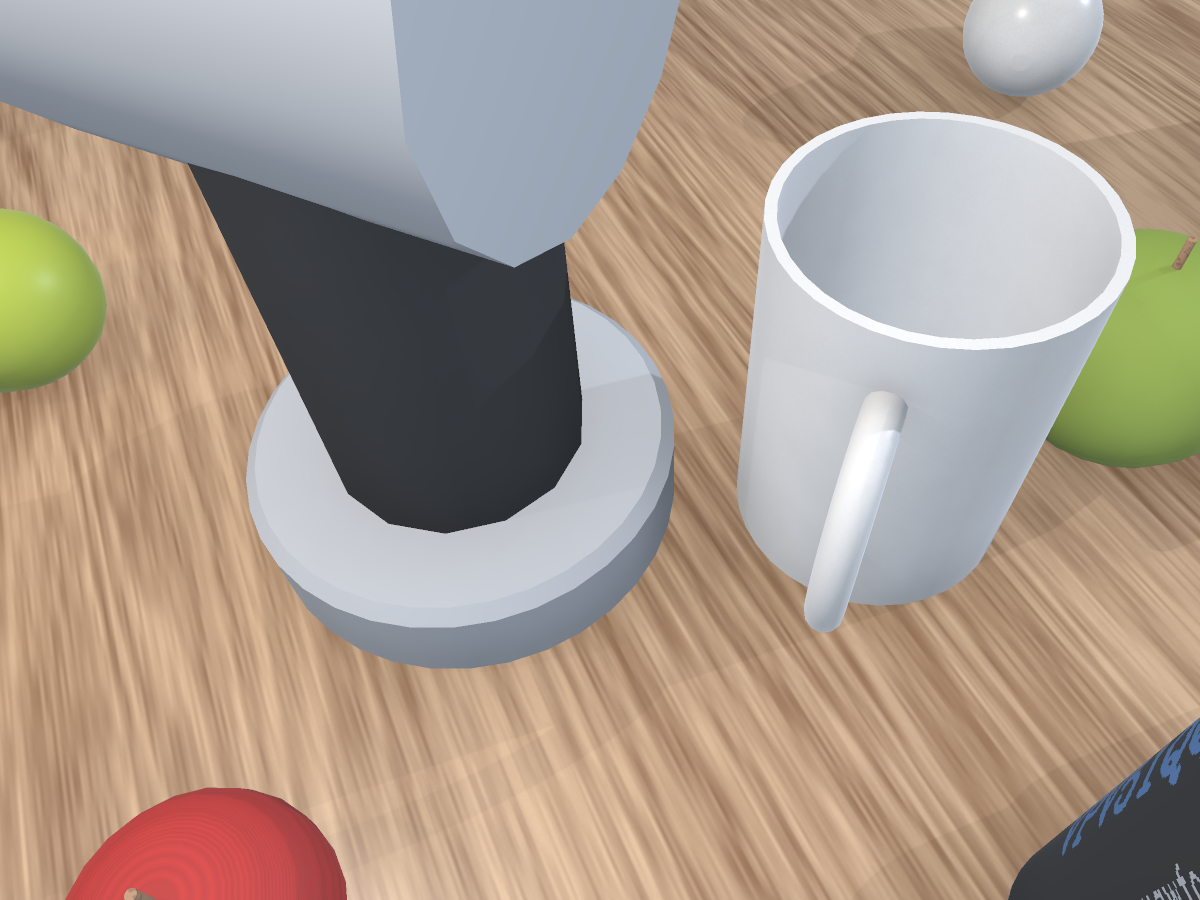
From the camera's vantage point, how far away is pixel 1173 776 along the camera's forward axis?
15.7cm

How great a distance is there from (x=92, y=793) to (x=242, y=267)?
162mm

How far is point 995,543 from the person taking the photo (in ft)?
0.978

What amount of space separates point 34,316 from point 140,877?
0.684 ft

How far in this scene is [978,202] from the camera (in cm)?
25.7

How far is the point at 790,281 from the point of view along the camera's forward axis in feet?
0.700

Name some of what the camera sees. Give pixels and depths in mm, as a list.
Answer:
- mug [964,407]: 212 mm

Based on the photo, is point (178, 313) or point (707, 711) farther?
point (178, 313)

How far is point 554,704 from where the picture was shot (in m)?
0.275

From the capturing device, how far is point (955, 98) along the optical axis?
436mm

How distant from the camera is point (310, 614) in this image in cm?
29.7

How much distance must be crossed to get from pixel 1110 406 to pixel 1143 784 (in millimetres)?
135

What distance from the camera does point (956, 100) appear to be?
0.435m

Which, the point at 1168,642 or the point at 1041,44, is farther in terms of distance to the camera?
the point at 1041,44

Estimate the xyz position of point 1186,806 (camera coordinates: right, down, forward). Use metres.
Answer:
(0.092, 0.056, 0.150)

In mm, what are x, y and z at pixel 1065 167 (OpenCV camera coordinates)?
(113, -69, 232)

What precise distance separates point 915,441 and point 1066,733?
0.104 m

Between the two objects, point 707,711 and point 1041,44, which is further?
point 1041,44
